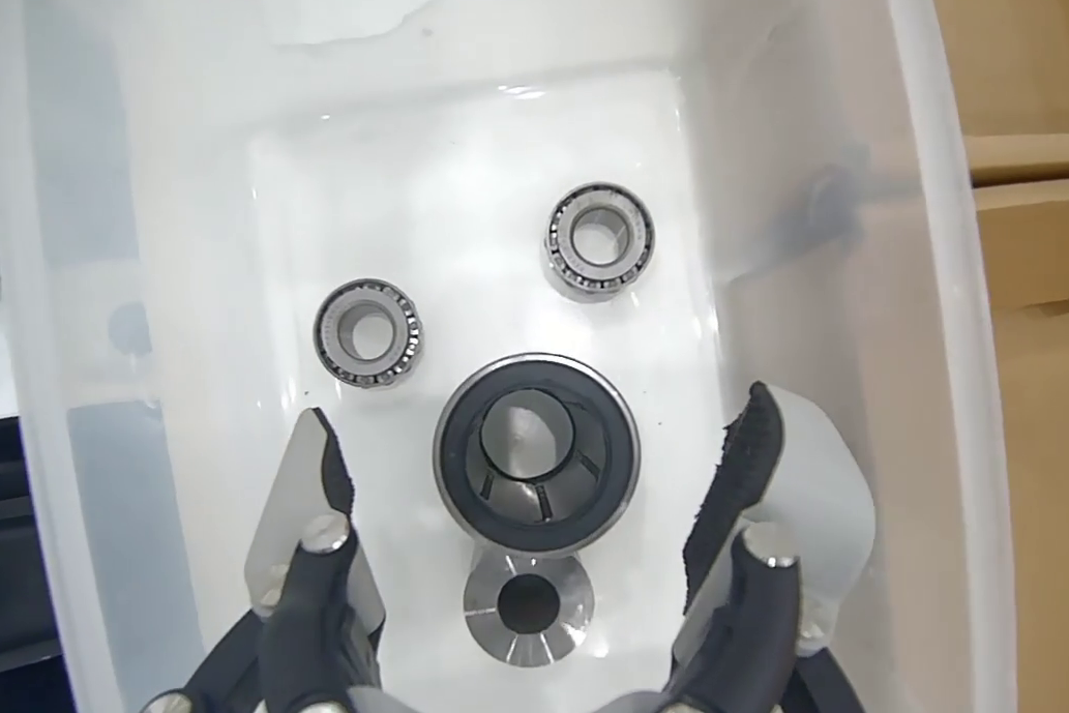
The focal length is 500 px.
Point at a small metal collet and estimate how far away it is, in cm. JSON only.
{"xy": [529, 603], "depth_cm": 14.1}
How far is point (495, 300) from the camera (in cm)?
18.8
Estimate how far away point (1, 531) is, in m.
0.441
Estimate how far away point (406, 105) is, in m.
0.186
